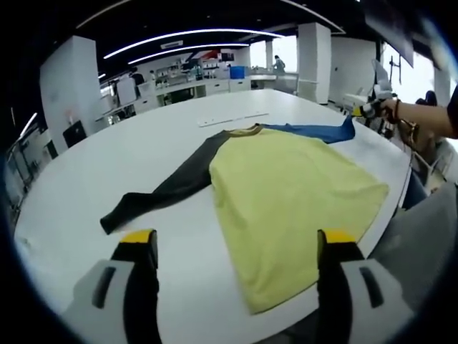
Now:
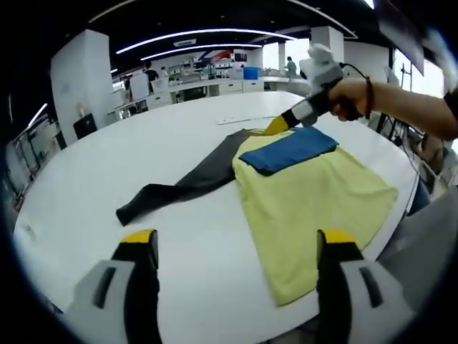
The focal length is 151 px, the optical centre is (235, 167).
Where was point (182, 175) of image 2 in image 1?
[159, 183]
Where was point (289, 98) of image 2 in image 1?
[274, 96]
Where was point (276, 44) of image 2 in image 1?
[263, 42]
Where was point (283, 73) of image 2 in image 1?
[271, 71]
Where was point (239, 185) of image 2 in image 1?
[214, 190]
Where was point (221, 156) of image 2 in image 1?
[199, 160]
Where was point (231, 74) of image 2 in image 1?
[218, 74]
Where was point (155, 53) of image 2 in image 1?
[142, 56]
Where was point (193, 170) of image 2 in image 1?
[171, 177]
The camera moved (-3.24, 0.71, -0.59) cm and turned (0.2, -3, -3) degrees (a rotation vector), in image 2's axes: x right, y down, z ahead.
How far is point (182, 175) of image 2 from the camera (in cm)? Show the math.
Match in image 1: (159, 183)
Lens distortion: too large to triangulate
Estimated depth ≈ 31.4 cm
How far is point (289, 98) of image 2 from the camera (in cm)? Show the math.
Match in image 1: (274, 96)
Lens distortion: too large to triangulate
Estimated depth ≈ 92.0 cm
